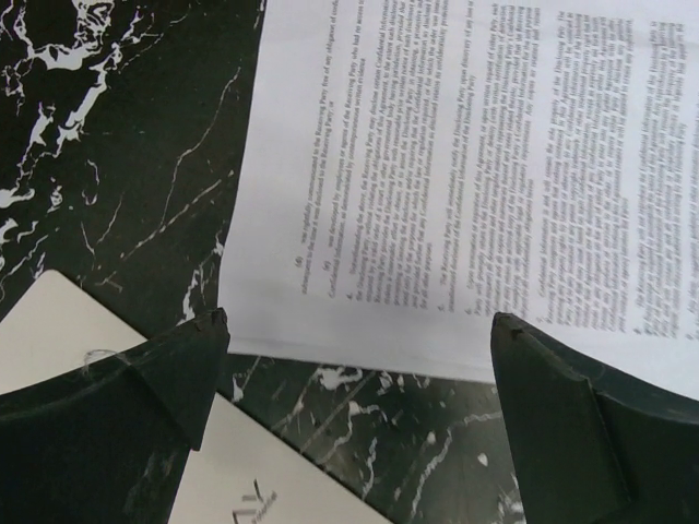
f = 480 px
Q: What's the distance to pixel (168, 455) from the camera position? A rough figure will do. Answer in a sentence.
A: Pixel (168, 455) sits 11 centimetres from the camera.
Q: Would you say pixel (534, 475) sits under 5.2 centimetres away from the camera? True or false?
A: False
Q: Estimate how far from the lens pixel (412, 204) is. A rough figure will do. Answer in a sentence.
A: The distance between the lens and pixel (412, 204) is 24 centimetres.
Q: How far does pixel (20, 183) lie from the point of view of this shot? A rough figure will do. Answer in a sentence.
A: Looking through the camera, pixel (20, 183) is about 25 centimetres away.
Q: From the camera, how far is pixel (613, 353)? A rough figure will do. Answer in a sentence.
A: The camera sees pixel (613, 353) at a depth of 22 centimetres.
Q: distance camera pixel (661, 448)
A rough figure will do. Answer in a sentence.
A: Seen from the camera, pixel (661, 448) lies at a depth of 6 centimetres.
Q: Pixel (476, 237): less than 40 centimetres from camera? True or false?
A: True
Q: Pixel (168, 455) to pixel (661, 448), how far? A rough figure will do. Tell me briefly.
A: Straight-line distance, pixel (168, 455) to pixel (661, 448): 10 centimetres.
